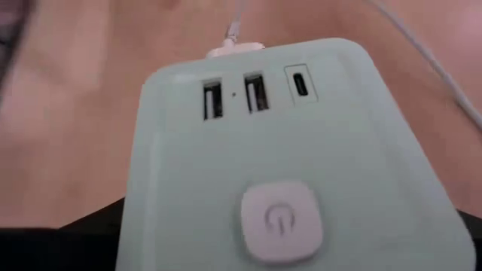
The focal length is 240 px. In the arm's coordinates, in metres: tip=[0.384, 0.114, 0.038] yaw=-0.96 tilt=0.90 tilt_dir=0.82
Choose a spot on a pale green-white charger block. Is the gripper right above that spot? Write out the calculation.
Pale green-white charger block: at (286, 173)
Spot straight below the gripper: (265, 176)
Error right in the image ≈ 0.013 m
Error up in the image ≈ -0.019 m
Image right, in the arm's axes = (cos(yaw), sin(yaw)) = (cos(-0.96), sin(-0.96)) = (0.574, -0.819)
Image up, in the arm's axes = (-sin(yaw), cos(yaw)) = (0.819, 0.574)
Move = error right × image right + error up × image up = 0.013 × (0.574, -0.819) + (-0.019) × (0.819, 0.574) = (-0.008, -0.022) m
New position = tip + move = (0.384, 0.114) + (-0.008, -0.022) = (0.376, 0.092) m
Distance to move = √((-0.008)² + (-0.022)²) = 0.023 m
Lined up (within 0.02 m)? 0.023 ≥ 0.02, so no
